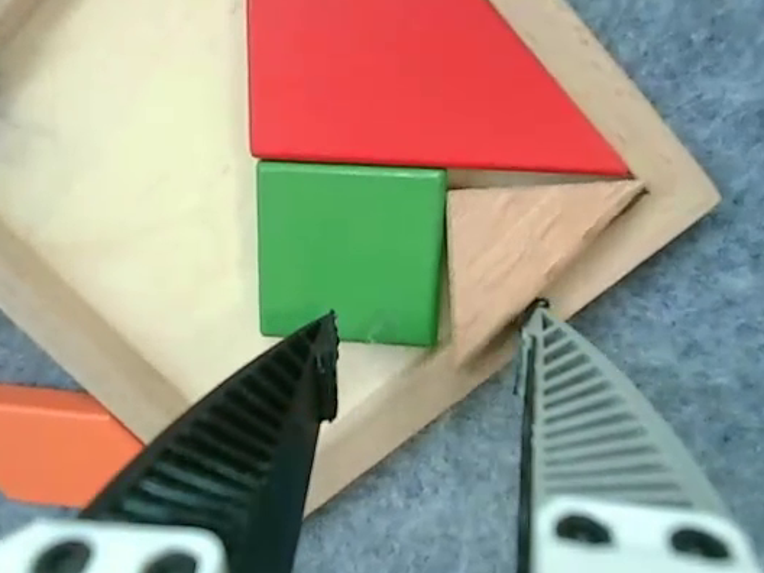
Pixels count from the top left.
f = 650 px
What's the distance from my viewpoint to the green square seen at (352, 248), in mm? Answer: 125 mm
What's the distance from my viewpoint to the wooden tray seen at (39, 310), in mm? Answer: 137 mm
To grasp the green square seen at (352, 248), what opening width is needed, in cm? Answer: 3.6 cm
